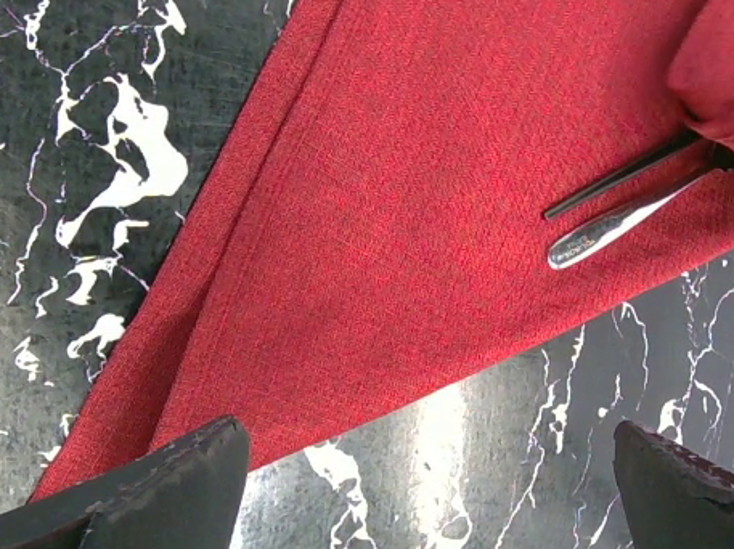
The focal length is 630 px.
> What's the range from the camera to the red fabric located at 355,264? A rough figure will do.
253 mm
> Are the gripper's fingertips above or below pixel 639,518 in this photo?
above
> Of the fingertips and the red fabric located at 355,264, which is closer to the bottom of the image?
the fingertips
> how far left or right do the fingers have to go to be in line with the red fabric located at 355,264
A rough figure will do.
left: 34 mm
